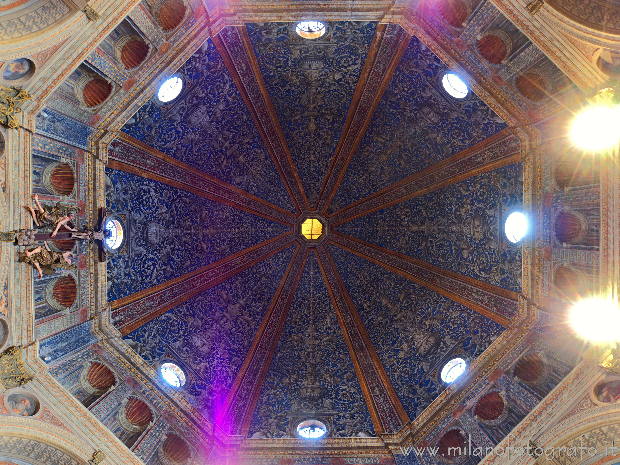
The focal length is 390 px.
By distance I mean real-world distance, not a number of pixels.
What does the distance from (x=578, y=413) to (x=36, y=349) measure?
48.3 feet

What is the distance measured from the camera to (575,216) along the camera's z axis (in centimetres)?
1091

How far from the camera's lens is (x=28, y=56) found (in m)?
9.31

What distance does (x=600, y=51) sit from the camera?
947 centimetres

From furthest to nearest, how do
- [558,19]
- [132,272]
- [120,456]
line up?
[132,272]
[120,456]
[558,19]

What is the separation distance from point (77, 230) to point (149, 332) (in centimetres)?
497

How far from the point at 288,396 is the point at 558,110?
1351 cm

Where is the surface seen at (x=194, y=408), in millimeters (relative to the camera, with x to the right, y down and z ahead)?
(-4036, 6173, 13812)

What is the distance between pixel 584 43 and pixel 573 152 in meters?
2.76

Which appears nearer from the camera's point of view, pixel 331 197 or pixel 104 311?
pixel 104 311

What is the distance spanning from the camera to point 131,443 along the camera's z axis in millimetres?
12211

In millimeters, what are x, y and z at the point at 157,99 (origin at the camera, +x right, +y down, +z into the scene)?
(-5065, -4400, 13102)

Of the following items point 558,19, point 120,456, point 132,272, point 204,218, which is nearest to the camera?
point 558,19

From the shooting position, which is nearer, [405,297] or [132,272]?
[132,272]

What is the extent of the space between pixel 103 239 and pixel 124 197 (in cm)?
209

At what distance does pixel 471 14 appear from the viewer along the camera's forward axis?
11148mm

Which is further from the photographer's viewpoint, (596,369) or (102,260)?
(102,260)

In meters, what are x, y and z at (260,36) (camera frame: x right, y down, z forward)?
(-1.68, -6.60, 13.32)

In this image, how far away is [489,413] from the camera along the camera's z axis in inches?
501

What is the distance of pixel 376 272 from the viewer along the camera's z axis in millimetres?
18125

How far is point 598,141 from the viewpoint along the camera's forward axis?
10.0m

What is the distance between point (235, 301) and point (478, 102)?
40.5 feet

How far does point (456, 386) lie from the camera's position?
1354 centimetres
